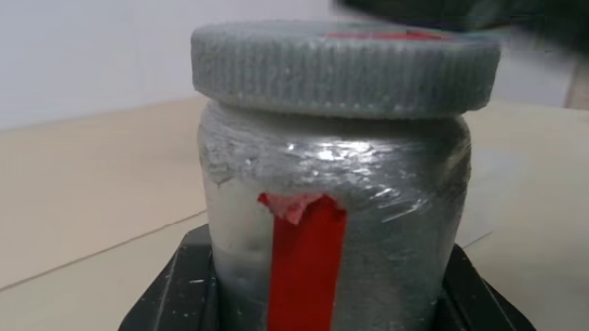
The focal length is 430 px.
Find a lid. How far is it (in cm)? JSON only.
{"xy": [344, 65], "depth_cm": 5.2}
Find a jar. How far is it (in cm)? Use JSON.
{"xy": [337, 304], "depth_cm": 6.2}
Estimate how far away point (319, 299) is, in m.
0.061
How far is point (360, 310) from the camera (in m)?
0.062
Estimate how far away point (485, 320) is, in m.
0.064
